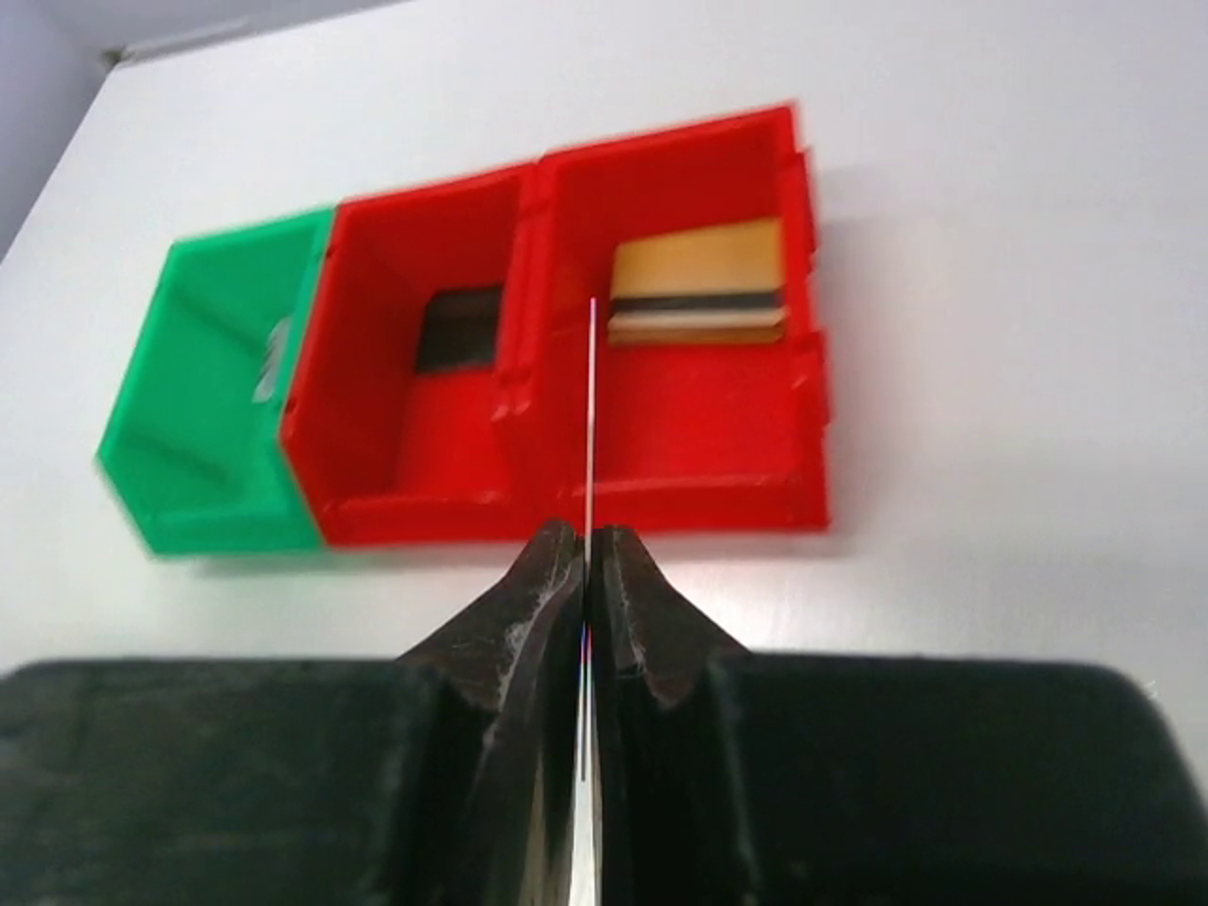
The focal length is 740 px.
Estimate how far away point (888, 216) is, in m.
0.367
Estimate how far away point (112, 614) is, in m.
0.420
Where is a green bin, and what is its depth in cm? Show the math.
Pixel: (191, 457)
Endpoints: (208, 553), (219, 234)
Size in pixels = √((219 − 208)² + (553 − 234)²) = 319 px
Actual size ≈ 18.2 cm
Depth = focal length × actual size / size in pixels = 740 × 18.2 / 319 = 42.2 cm
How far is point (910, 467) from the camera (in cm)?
31.4
